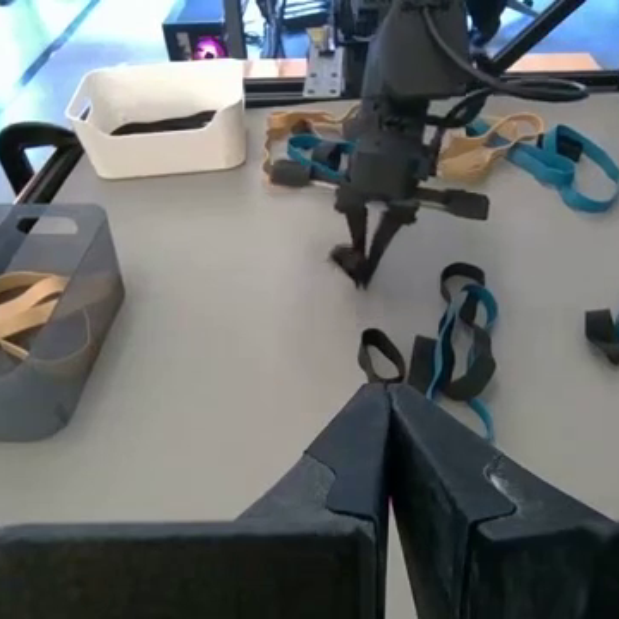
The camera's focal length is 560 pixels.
Query: 9.7 centimetres: is the white basket at pixel column 147, row 93 wider than that?
Result: yes
Query: i need the depth for the white basket at pixel column 147, row 93
Result: around 72.2 centimetres
